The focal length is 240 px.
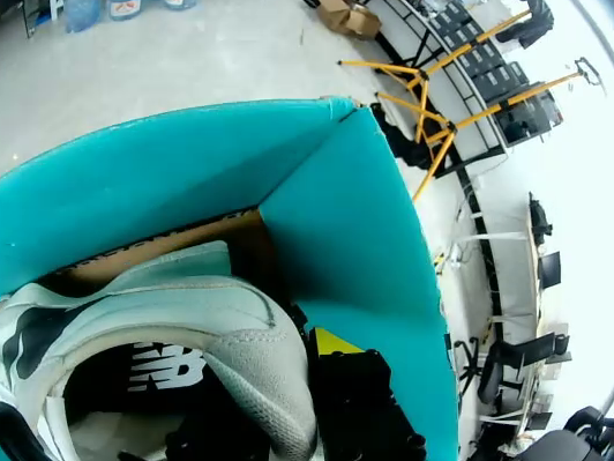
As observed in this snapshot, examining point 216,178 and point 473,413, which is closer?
point 216,178

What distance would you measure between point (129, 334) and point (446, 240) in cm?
218.1

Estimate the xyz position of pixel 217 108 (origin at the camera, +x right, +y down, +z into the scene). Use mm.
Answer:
(-27, -38, 65)

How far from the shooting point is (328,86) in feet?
4.87

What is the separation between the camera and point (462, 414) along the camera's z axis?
165.1 centimetres

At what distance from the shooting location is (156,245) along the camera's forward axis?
0.17 meters

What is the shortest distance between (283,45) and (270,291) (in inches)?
71.32

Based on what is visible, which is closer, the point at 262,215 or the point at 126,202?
the point at 126,202

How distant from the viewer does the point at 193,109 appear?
61 millimetres

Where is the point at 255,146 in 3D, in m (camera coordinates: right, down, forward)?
(-0.022, -0.036, 0.100)

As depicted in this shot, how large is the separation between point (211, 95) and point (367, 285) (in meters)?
1.29

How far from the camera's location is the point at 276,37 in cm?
137.3

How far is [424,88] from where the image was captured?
1549mm

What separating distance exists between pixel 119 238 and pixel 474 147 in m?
2.66

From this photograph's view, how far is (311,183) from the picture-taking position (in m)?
0.15

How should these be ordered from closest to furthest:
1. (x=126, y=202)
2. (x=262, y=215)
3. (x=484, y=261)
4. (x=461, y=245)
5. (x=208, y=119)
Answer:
(x=208, y=119)
(x=126, y=202)
(x=262, y=215)
(x=461, y=245)
(x=484, y=261)

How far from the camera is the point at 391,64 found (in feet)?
6.76

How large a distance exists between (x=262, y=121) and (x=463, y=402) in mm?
2920

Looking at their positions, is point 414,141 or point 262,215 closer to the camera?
point 262,215

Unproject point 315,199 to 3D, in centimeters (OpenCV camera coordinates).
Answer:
(0.5, -1.9, 14.9)

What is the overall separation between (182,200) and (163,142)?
0.06 m

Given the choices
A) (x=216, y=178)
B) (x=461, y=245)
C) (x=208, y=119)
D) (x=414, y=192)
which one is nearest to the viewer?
(x=208, y=119)

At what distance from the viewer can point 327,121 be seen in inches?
4.07
